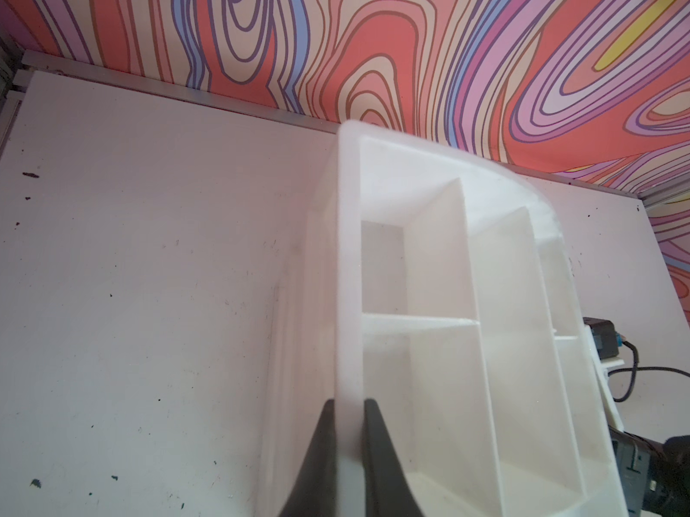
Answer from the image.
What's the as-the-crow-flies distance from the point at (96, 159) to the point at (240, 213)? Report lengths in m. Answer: 0.16 metres.
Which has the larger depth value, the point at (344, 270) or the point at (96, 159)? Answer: The point at (96, 159).
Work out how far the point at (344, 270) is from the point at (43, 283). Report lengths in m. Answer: 0.34 metres.
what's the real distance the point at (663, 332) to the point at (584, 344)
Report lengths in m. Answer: 0.61 metres.
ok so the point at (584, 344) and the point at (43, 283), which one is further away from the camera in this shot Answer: The point at (43, 283).
